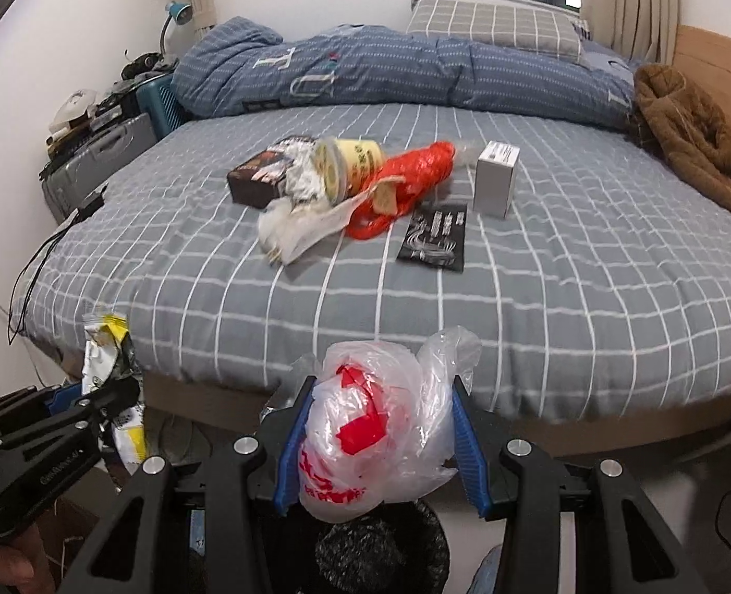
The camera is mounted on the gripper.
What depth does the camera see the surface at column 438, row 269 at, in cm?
approximately 27.6 cm
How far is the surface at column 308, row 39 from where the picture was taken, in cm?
approximately 78.9 cm
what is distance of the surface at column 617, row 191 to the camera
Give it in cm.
approximately 39.7 cm
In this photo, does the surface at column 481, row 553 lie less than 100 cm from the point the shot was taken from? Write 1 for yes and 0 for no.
1
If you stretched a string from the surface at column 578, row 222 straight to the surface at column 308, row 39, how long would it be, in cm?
approximately 98.5 cm
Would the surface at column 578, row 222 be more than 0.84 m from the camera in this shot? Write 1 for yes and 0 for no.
0
